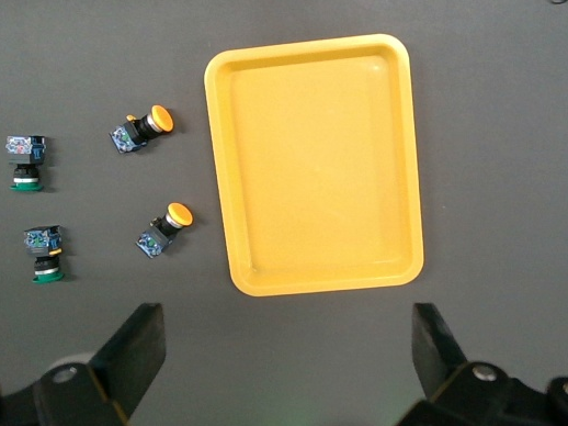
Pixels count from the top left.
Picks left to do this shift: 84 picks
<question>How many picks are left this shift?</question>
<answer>There are 84 picks left this shift.</answer>
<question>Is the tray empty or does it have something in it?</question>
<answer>Empty</answer>
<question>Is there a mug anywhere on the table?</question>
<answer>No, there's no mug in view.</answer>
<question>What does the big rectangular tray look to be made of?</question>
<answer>It looks like it's made of smooth plastic.</answer>
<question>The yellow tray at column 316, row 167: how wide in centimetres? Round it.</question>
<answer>27 cm</answer>
